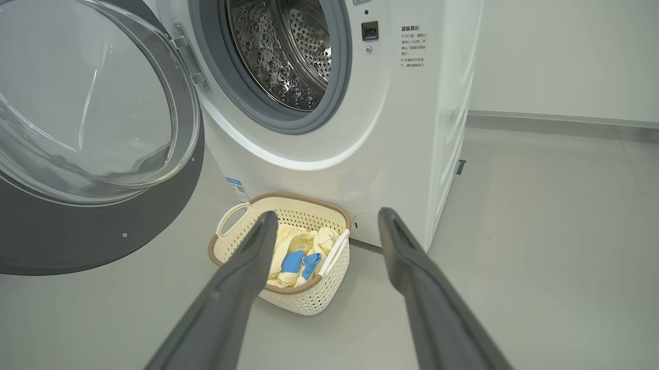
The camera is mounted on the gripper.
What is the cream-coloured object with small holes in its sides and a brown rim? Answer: A laundry basket
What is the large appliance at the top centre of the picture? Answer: A front-loading washing machine
Tell me the distance between the camera and the spot at pixel [274, 342]. [mm] Roughly is fine. Answer: 500
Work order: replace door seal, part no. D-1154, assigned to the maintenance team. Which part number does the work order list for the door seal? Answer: D-1154
distance camera the basket at [309, 297]
[mm] Roughly is fine. Answer: 447
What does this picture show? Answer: A robot gripper points towards a basket of laundry on a grey floor, in front of a white washing machine with its door open.
Which one is closer to the lens, the spot at pixel [318, 184] or the spot at pixel [412, 98], in this image? Answer: spot at pixel [412, 98]
